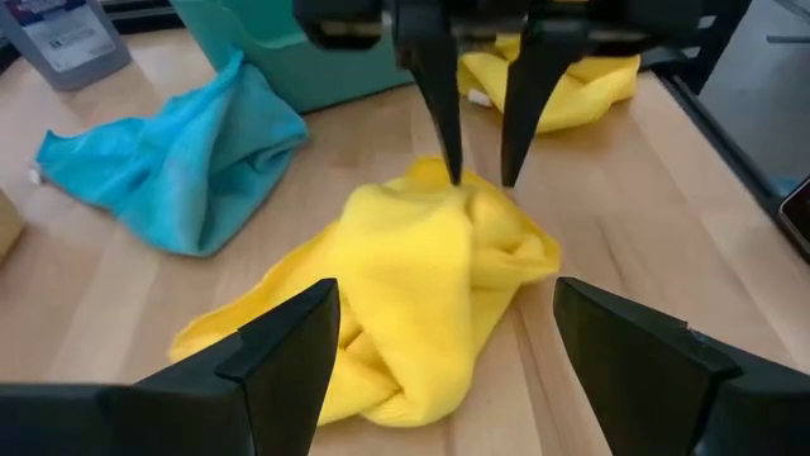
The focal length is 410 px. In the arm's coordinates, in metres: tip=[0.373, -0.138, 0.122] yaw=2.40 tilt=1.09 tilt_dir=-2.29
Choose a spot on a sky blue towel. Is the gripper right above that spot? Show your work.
Sky blue towel: at (181, 169)
Spot straight below the gripper: (441, 444)
Gap right in the picture ≈ -0.169 m
Gap up in the picture ≈ 0.161 m
Picture right, in the arm's axes = (cos(yaw), sin(yaw)) = (cos(2.40), sin(2.40)) = (-0.737, 0.675)
Picture up, in the arm's axes = (-sin(yaw), cos(yaw)) = (-0.675, -0.737)
Move = gap right * picture right + gap up * picture up = -0.169 * (-0.737, 0.675) + 0.161 * (-0.675, -0.737) = (0.016, -0.233) m
Goal = tip + move = (0.373, -0.138) + (0.016, -0.233) = (0.389, -0.371) m
Distance to move = sqrt(0.016^2 + (-0.233)^2) = 0.234 m
Lined up (within 0.02 m)? 0.234 >= 0.02, so no
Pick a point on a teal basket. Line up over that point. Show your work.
Teal basket: at (319, 77)
Spot straight below the gripper: (441, 444)
Gap right in the picture ≈ -0.093 m
Gap up in the picture ≈ 0.288 m
Picture right, in the arm's axes = (cos(yaw), sin(yaw)) = (cos(2.40), sin(2.40)) = (-0.737, 0.675)
Picture up, in the arm's axes = (-sin(yaw), cos(yaw)) = (-0.675, -0.737)
Move = gap right * picture right + gap up * picture up = -0.093 * (-0.737, 0.675) + 0.288 * (-0.675, -0.737) = (-0.126, -0.275) m
Goal = tip + move = (0.373, -0.138) + (-0.126, -0.275) = (0.247, -0.413) m
Distance to move = sqrt((-0.126)^2 + (-0.275)^2) = 0.302 m
Lined up before moving (within 0.02 m)? 0.302 >= 0.02, so no
